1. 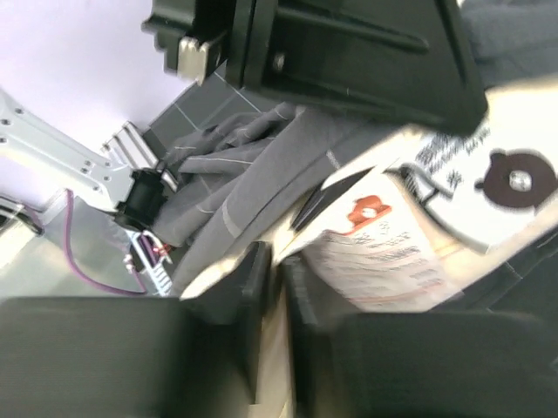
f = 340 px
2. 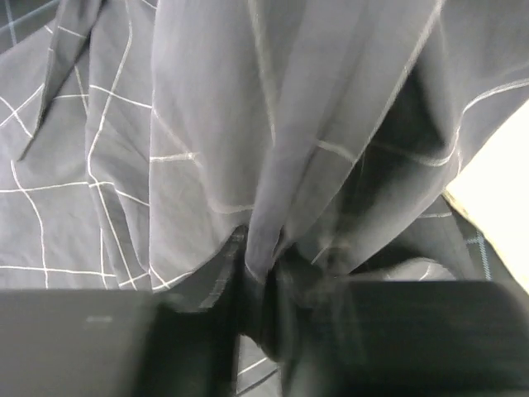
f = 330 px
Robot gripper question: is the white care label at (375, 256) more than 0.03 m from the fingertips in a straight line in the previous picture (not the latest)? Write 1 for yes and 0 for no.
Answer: 1
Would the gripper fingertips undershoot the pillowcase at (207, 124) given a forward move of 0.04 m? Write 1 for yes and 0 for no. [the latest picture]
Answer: 0
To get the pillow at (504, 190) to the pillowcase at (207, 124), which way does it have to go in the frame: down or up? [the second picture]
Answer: Up
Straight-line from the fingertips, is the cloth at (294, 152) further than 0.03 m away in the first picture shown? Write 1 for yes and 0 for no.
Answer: 1
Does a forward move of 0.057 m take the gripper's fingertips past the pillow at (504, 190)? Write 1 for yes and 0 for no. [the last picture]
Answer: 1
